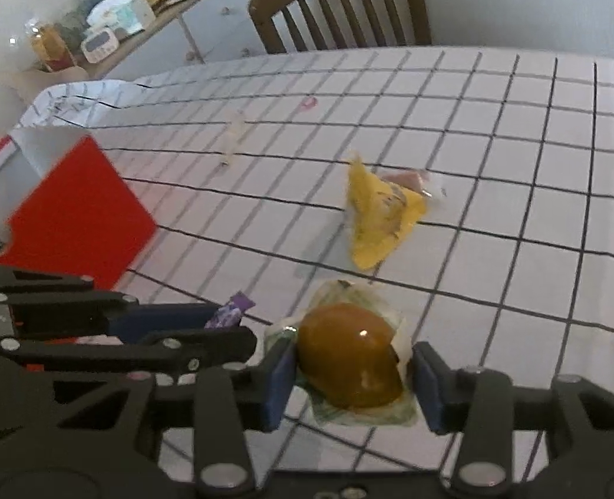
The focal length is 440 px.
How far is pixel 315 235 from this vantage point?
296mm

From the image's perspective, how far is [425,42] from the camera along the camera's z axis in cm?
102.2

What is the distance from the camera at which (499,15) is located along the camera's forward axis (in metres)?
0.885

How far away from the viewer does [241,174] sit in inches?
14.74

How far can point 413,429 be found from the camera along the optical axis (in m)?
0.190

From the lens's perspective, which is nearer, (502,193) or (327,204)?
(502,193)

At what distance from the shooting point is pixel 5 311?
0.460ft

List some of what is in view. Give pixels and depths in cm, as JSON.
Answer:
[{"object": "wrapped brown bun", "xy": [350, 364], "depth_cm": 12.7}, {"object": "red box", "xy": [76, 217], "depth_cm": 30.1}, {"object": "checked tablecloth", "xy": [601, 211], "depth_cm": 22.3}]

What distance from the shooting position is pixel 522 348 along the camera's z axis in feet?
0.640

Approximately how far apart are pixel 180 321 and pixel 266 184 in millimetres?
181

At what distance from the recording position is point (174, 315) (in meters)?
0.193

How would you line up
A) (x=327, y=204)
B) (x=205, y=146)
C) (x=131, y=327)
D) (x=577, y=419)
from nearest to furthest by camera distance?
(x=577, y=419), (x=131, y=327), (x=327, y=204), (x=205, y=146)

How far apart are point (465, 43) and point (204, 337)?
3.604 ft

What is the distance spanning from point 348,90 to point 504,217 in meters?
0.224

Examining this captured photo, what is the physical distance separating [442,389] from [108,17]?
1065 mm

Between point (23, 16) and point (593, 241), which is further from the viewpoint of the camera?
point (23, 16)

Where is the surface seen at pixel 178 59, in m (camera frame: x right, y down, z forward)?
(-0.314, -0.444, 0.940)

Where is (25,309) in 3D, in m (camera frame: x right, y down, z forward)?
(-0.119, 0.024, 0.155)
